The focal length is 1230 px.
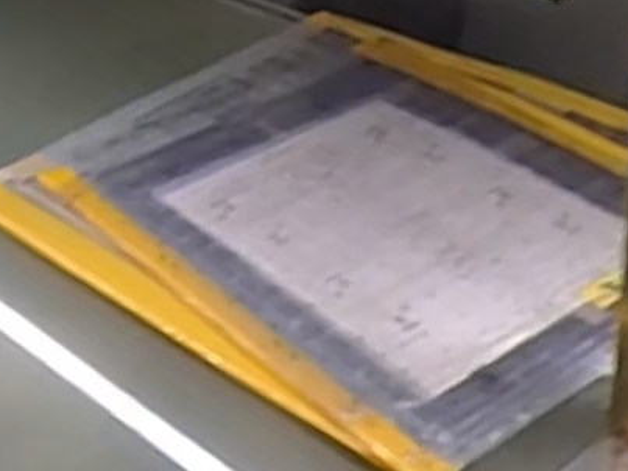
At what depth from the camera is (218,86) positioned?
104.5cm

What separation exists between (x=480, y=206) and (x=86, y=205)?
0.29 metres

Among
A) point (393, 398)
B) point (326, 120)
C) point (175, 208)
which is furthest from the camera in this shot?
point (326, 120)

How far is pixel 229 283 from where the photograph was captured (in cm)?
80.5

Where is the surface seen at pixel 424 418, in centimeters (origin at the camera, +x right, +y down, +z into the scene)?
(6.2, 10.2, 68.7)

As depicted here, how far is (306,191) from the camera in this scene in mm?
877

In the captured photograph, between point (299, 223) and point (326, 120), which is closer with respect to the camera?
point (299, 223)

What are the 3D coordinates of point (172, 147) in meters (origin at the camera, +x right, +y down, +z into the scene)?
(-0.111, -0.069, 0.958)

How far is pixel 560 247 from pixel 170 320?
0.26 metres

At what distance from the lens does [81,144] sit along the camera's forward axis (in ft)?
3.08

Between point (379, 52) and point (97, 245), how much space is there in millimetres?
346

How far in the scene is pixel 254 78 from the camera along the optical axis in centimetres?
106.0

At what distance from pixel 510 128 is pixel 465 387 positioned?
0.950 feet

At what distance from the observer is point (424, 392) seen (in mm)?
707

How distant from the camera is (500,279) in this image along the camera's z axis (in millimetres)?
788

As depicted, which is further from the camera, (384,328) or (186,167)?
(186,167)

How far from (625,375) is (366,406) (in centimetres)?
14.5

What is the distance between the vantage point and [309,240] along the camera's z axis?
82.9 cm

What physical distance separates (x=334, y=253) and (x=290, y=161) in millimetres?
130

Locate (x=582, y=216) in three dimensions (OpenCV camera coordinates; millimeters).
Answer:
(181, -13, 837)

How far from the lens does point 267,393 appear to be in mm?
737

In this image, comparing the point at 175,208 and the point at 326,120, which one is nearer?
the point at 175,208

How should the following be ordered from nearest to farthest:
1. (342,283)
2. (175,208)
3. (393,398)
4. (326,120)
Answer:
(393,398)
(342,283)
(175,208)
(326,120)
